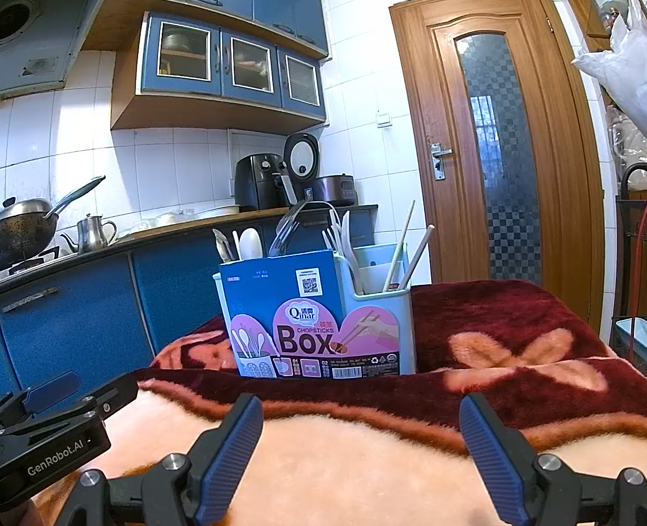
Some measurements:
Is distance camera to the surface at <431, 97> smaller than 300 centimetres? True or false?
True
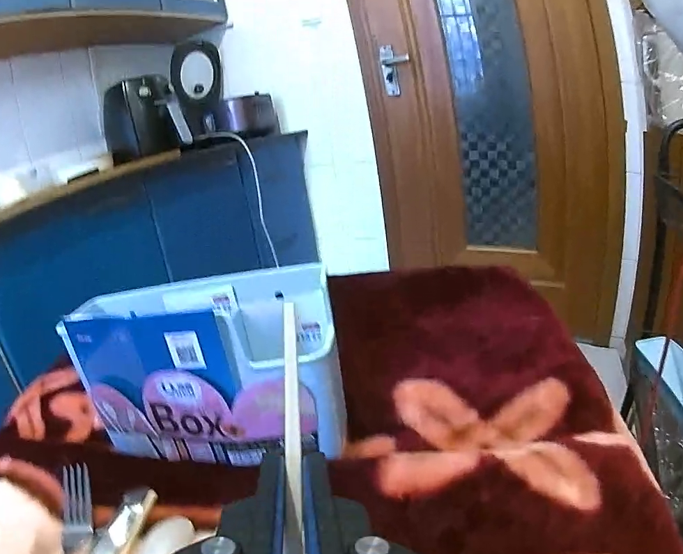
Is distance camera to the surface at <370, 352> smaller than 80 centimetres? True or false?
True
